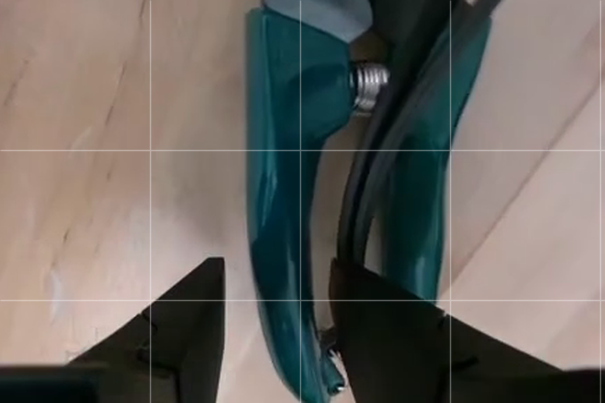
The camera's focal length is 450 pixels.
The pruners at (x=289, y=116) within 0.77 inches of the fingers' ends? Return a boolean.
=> false
